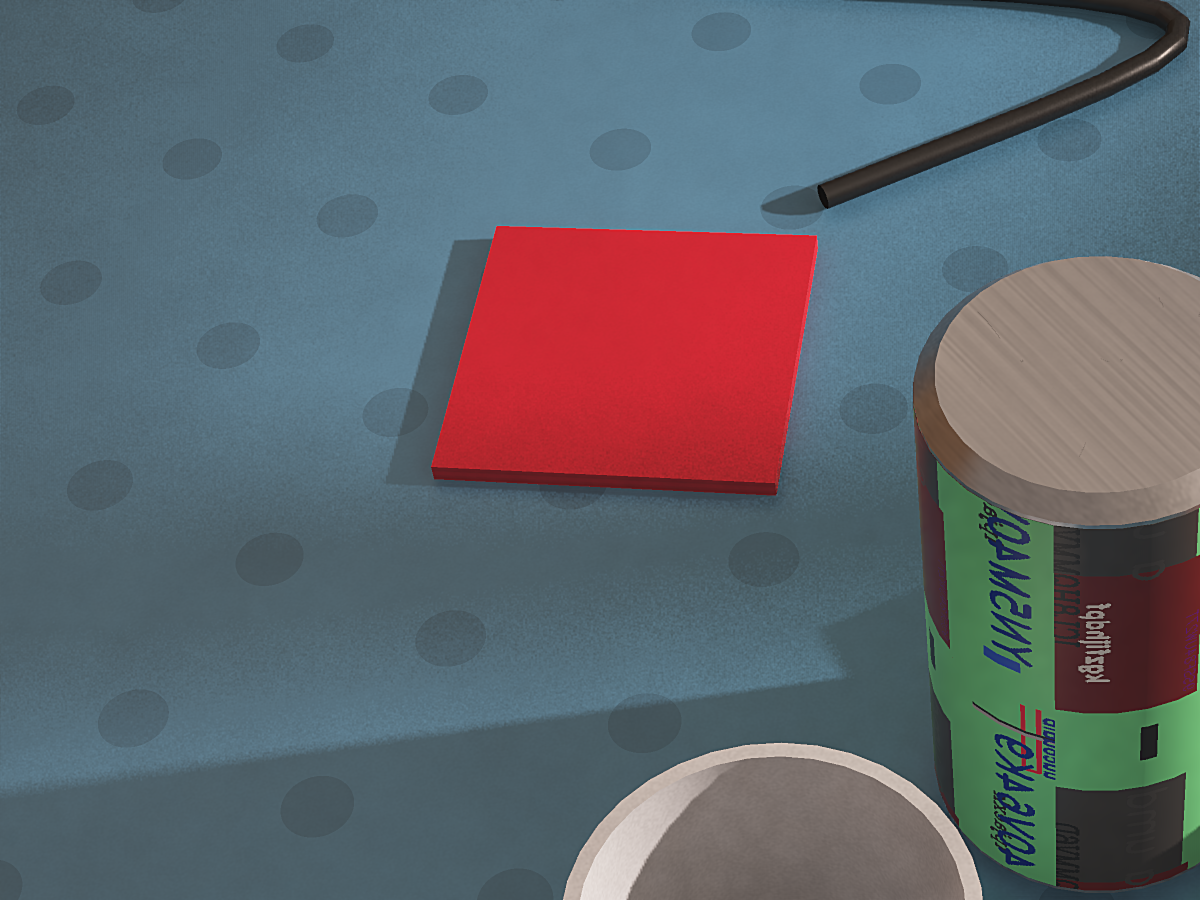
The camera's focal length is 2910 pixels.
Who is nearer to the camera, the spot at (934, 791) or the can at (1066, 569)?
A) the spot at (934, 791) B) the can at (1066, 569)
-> B)
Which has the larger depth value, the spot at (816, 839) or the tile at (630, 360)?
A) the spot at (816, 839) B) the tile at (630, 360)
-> B)
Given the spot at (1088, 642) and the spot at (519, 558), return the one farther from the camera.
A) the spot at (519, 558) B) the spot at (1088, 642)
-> A)
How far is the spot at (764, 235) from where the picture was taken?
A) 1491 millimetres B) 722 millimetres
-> B)
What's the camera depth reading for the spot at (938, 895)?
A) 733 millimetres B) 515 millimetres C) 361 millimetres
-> B)
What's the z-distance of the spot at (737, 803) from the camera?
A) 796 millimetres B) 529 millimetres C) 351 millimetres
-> B)
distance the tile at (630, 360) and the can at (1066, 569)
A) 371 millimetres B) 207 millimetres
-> B)
